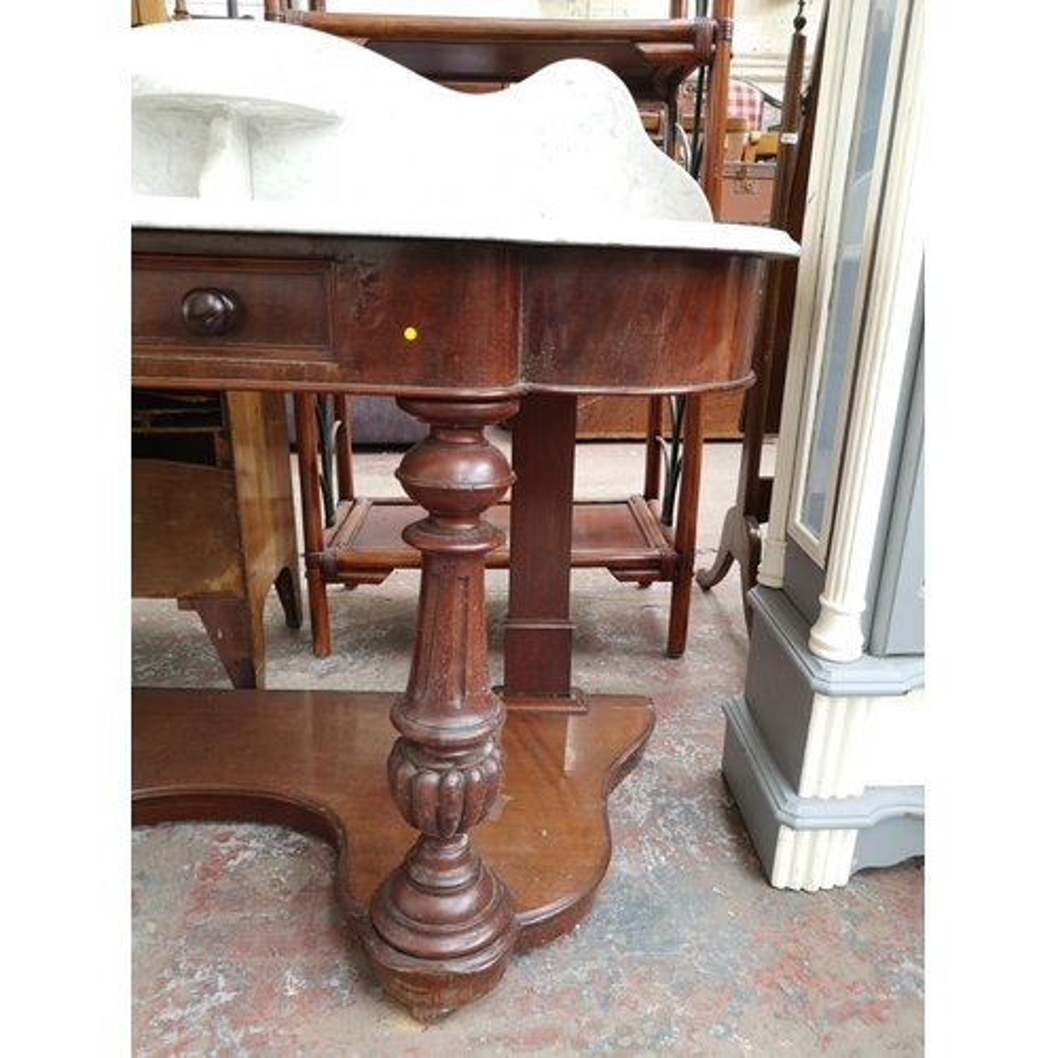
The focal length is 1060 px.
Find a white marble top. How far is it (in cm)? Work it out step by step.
Pixel: (398, 147)
Opposite edges: (132, 108), (792, 242)
Apparent size = √((792 - 132)² + (242 - 108)²) = 673 px
Real size ≈ 68.2 cm
Distance = focal length × real size / apparent size = 1060 × 68.2 / 673 = 107.4 cm
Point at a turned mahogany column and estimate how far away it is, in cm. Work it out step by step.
Pixel: (447, 731)
Opposite edges: (439, 1014), (460, 400)
Apparent size = √((460 - 439)² + (1014 - 400)²) = 614 px
Real size ≈ 56.2 cm
Distance = focal length × real size / apparent size = 1060 × 56.2 / 614 = 97.0 cm
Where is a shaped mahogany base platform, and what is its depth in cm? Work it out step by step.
Pixel: (360, 811)
Opposite edges: (136, 752), (606, 828)
Apparent size = √((606 - 136)² + (828 - 752)²) = 476 px
Real size ≈ 57.6 cm
Distance = focal length × real size / apparent size = 1060 × 57.6 / 476 = 128.3 cm
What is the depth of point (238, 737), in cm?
135.5
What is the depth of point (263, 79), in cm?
93.6
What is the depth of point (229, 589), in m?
1.49
